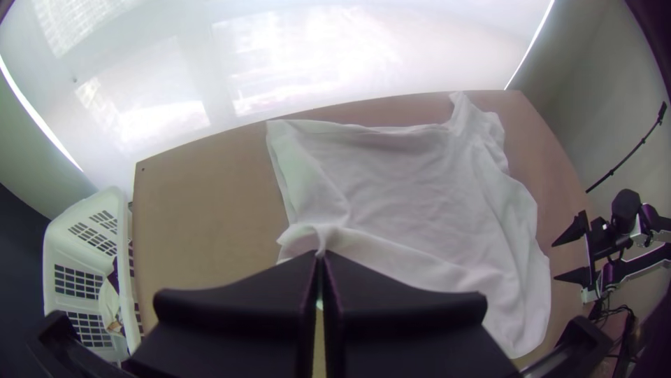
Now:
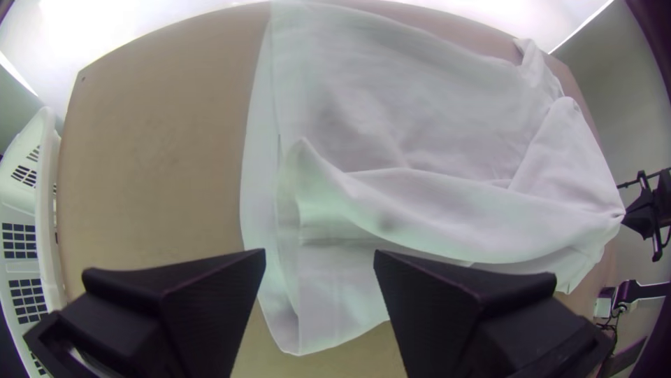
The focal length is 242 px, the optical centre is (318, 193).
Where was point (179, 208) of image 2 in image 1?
[226, 246]
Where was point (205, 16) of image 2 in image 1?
[225, 131]
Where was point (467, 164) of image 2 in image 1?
[390, 207]
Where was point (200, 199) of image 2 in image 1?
[237, 241]
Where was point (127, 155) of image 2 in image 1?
[190, 219]
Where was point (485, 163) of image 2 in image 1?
[405, 204]
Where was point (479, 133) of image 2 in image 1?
[401, 186]
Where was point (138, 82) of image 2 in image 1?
[190, 175]
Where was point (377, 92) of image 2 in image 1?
[329, 175]
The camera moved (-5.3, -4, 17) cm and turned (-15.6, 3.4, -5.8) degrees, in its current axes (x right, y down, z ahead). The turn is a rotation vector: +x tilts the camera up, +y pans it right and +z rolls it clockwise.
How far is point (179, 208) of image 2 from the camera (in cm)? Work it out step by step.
Same point in image 1: (226, 246)
Lens distortion: too large to triangulate
Depth ~ 17.0 cm
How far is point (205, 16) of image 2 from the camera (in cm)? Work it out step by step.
Same point in image 1: (225, 131)
Lens distortion: too large to triangulate
Depth ~ 20.7 cm
